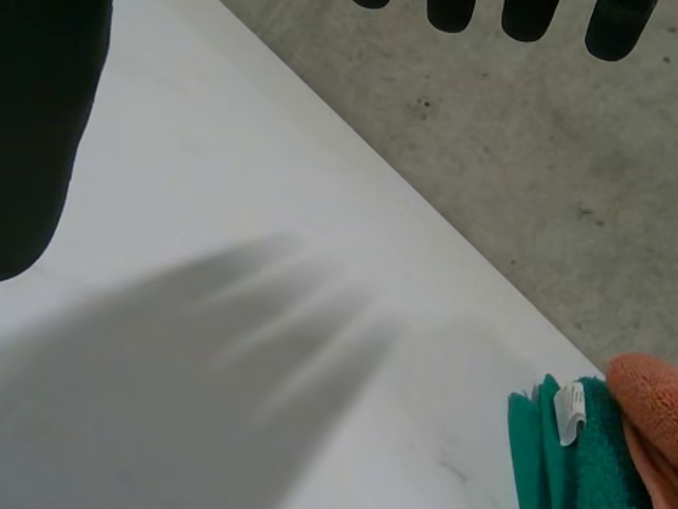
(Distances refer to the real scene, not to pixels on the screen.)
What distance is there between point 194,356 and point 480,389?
0.203 meters

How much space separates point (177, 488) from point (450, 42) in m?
0.550

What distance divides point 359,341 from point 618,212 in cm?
40.5

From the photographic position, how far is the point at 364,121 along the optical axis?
0.644m

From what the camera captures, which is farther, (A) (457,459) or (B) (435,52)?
(B) (435,52)

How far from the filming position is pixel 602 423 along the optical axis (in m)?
0.298

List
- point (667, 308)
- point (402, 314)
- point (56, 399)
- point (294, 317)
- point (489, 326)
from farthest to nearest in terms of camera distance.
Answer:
1. point (667, 308)
2. point (489, 326)
3. point (402, 314)
4. point (294, 317)
5. point (56, 399)

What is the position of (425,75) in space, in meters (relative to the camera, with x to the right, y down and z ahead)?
(0.094, -0.196, 0.610)

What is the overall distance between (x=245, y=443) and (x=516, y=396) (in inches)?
8.76

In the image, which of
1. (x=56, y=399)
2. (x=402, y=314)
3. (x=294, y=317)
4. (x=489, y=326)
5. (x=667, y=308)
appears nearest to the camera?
(x=56, y=399)

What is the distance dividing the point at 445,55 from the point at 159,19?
301mm

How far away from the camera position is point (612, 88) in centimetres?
54.8

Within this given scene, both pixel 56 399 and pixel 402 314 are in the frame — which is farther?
pixel 402 314

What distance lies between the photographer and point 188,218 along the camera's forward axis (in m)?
0.262

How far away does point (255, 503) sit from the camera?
0.172 m

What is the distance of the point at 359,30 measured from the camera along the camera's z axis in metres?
0.626

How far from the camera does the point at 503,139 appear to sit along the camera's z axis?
23.39 inches

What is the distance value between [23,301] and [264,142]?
10.12 inches

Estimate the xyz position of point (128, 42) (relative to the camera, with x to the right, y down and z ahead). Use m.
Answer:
(-0.139, -0.140, 0.367)

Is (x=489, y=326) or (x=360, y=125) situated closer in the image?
(x=489, y=326)

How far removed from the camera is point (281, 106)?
1.652 feet

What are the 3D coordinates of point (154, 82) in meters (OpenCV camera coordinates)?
(-0.114, -0.106, 0.345)

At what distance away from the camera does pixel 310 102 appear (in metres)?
0.600
